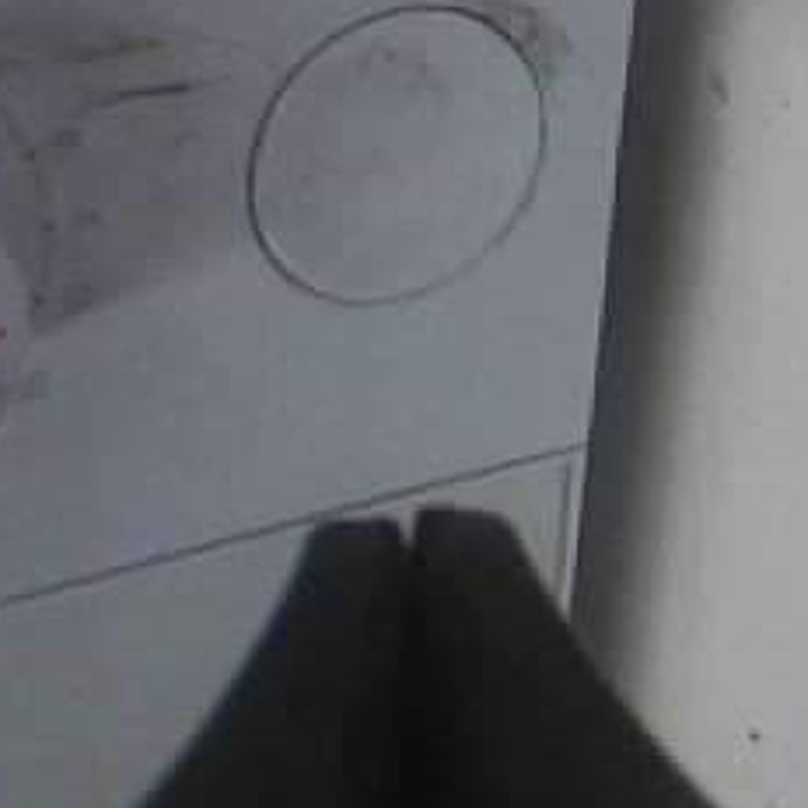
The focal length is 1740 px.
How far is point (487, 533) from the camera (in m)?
0.113
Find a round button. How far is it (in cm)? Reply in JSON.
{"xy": [393, 162], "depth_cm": 18.9}
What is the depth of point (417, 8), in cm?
18.2
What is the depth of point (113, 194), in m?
0.176
